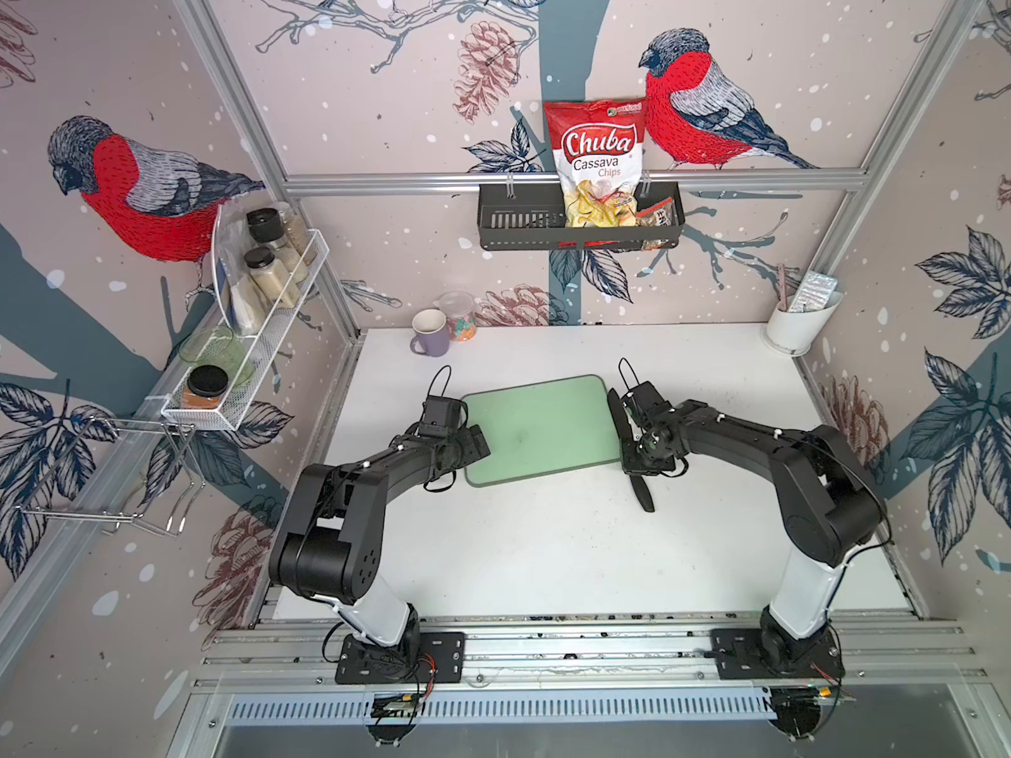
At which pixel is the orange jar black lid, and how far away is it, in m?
(205, 385), 0.605 m
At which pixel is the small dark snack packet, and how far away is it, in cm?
(663, 214), 87.0 cm
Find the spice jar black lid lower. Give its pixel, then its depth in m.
(265, 270), 0.765 m
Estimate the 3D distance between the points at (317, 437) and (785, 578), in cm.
98.4
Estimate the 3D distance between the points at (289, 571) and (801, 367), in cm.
119.7
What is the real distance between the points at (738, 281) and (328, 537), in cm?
110.3
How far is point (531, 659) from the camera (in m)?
0.759
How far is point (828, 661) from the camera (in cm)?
73.2
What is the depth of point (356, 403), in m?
1.089
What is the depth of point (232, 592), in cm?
81.3
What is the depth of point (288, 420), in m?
0.998
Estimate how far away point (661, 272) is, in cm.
117.6
